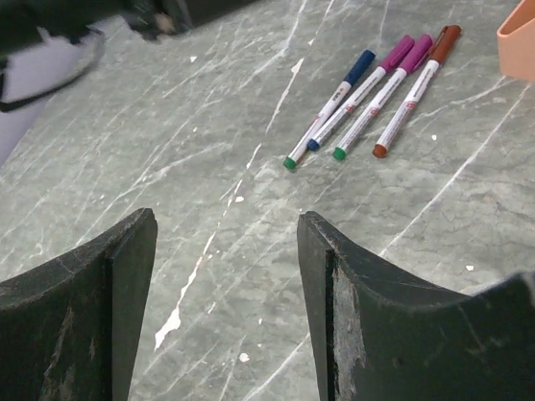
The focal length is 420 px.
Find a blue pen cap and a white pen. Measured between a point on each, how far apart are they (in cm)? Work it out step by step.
Blue pen cap: at (366, 58), depth ≈ 39.9 cm
White pen: at (412, 60), depth ≈ 36.9 cm
Offset across the image ≈ 3.4 cm
Depth offset = 39.9 - 36.9 = 3.0 cm
Straight-line distance = sqrt(offset across the image^2 + depth offset^2) = sqrt(3.4^2 + 3.0^2) = 4.5 cm
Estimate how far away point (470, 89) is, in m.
0.34
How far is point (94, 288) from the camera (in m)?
0.09
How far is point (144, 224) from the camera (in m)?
0.14
